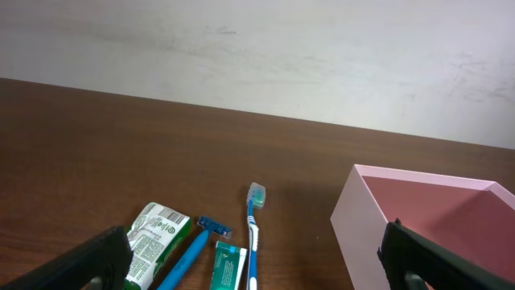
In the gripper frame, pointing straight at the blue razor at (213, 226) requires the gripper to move down.
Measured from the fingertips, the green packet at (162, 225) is 198 mm away.
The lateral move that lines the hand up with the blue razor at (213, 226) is 51 mm to the left.
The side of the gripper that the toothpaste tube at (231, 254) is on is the left.
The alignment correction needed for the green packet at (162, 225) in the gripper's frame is 96 mm to the left and 116 mm down.
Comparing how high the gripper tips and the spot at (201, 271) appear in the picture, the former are higher.
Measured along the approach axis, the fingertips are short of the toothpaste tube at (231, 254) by 123 mm.
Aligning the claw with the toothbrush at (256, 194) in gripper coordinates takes 3 mm to the left and 144 mm down.
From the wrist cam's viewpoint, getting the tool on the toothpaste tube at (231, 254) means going down.
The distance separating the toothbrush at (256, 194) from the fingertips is 263 mm.
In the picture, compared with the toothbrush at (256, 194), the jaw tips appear lower.
